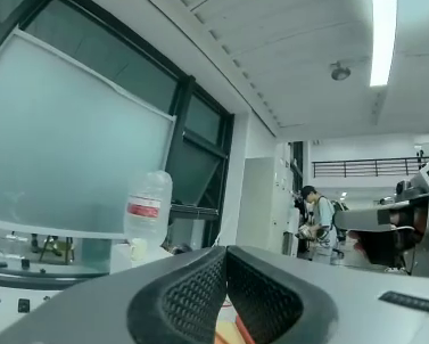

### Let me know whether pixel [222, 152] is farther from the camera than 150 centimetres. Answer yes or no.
yes

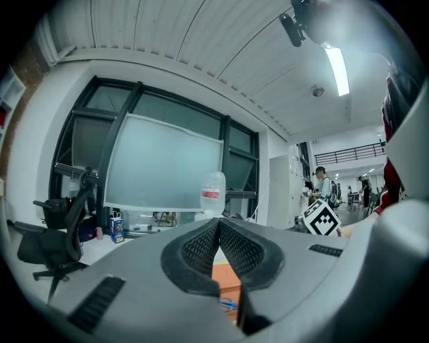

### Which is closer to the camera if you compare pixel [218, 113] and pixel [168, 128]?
pixel [168, 128]

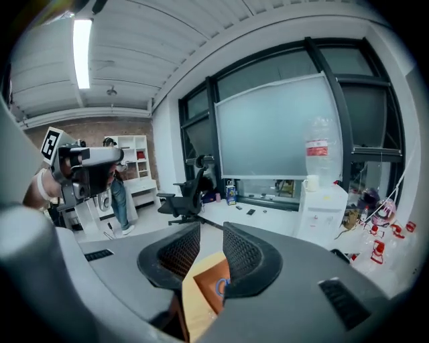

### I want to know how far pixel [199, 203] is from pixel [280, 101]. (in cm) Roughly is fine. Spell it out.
one hundred seventy-one centimetres

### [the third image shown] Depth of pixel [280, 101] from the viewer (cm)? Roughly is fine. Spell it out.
ninety-four centimetres

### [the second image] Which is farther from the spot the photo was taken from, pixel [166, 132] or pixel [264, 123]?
pixel [264, 123]

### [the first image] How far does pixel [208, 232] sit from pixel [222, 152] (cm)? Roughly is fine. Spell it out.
one hundred eleven centimetres

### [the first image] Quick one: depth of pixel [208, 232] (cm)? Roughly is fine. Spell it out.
two hundred twenty-nine centimetres

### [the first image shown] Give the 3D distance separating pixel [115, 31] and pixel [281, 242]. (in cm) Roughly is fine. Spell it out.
three hundred three centimetres

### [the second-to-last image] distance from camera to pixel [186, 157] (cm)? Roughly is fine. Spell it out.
one hundred forty-eight centimetres

